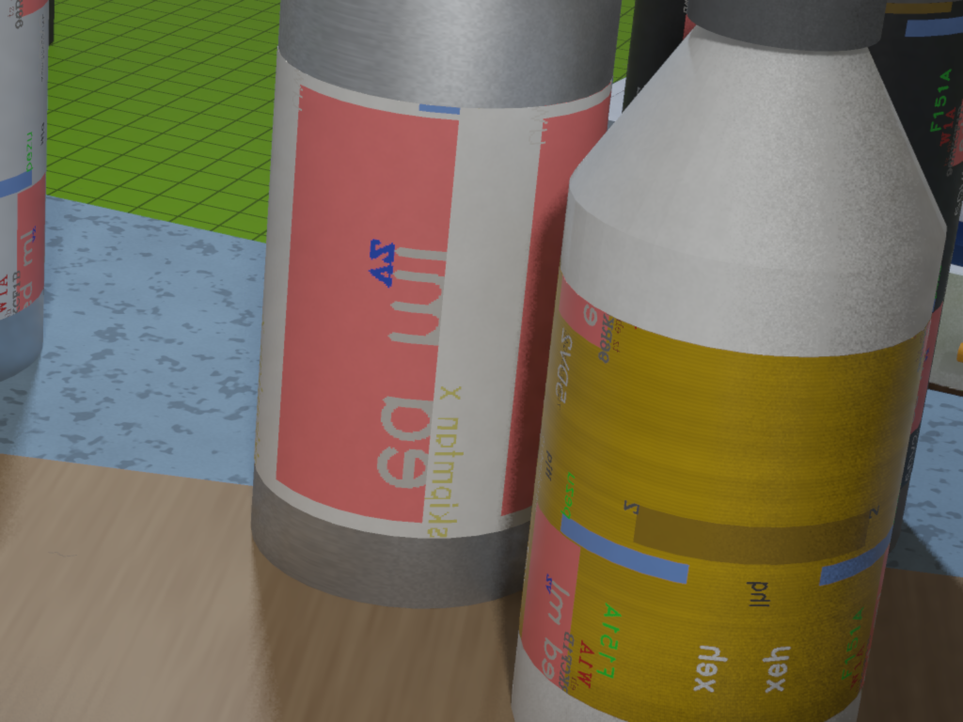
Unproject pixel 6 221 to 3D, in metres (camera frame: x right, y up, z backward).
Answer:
(-0.102, 0.030, -0.481)

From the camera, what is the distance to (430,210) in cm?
38.7

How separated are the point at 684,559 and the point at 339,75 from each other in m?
0.104

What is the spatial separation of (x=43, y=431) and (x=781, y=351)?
7.80 inches

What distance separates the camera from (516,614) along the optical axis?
42.0cm

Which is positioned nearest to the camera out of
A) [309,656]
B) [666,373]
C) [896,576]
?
[666,373]

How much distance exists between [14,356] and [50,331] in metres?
0.027

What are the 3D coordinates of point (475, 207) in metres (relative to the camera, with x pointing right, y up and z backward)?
(-0.001, 0.027, -0.388)

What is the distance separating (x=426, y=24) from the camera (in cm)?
37.5

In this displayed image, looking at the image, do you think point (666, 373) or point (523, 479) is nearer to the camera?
point (666, 373)

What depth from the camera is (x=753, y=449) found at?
1.111 feet

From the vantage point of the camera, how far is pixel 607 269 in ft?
1.116

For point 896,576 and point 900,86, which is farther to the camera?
point 896,576

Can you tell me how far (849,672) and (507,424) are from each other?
3.15 inches

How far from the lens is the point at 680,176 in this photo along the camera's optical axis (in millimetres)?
333

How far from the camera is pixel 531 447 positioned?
0.415 meters

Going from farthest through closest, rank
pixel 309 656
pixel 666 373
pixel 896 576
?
pixel 896 576, pixel 309 656, pixel 666 373

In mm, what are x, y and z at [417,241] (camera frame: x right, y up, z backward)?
(-11, 21, -389)

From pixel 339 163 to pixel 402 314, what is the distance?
29 mm

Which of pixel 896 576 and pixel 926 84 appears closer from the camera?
pixel 926 84

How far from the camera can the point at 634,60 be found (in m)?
0.428

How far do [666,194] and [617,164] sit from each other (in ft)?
0.041

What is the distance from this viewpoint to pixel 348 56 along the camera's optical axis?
0.382 meters
